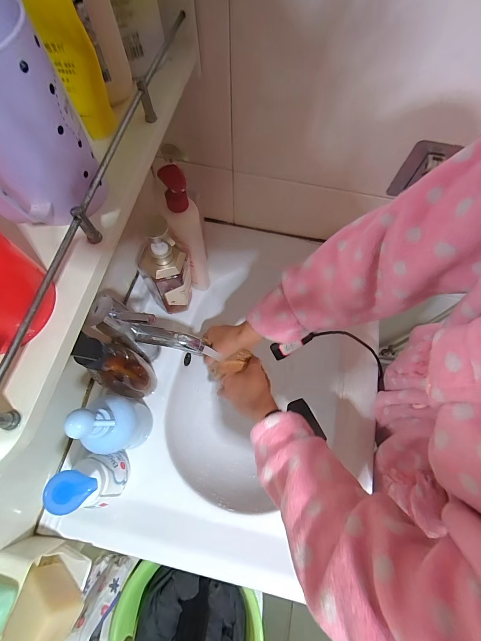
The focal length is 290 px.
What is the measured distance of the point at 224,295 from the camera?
0.640m

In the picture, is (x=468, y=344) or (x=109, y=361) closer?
(x=468, y=344)

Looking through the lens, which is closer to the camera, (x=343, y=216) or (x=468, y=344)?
(x=468, y=344)

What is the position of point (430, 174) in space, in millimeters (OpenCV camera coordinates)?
(179, -137, 269)

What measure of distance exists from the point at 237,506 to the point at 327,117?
1.983 ft

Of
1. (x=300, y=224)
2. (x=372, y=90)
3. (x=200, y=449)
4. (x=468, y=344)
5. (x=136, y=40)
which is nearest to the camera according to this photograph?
(x=468, y=344)

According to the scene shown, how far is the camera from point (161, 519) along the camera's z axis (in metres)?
0.436

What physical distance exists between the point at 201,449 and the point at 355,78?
61.4 centimetres

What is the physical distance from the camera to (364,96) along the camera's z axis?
356 millimetres

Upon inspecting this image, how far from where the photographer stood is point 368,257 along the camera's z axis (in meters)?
0.332

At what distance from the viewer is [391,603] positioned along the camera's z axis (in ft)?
0.613

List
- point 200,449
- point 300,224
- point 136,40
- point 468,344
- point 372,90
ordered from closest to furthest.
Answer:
point 468,344 < point 136,40 < point 372,90 < point 200,449 < point 300,224

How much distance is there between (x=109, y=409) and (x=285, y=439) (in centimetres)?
23.2

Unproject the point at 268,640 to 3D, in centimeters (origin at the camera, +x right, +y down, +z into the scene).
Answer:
(10.4, 116.5, 103.7)

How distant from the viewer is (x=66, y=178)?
0.214 m

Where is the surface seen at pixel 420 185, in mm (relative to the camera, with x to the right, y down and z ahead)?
(172, -129, 275)

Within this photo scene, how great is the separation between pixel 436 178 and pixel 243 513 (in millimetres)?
503

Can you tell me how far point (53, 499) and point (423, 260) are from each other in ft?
1.539

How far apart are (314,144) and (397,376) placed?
385 millimetres

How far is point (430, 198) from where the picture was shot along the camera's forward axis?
268mm

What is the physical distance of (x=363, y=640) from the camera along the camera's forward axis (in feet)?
0.617

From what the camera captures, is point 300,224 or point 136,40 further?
point 300,224

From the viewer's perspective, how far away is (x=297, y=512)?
27.6 cm
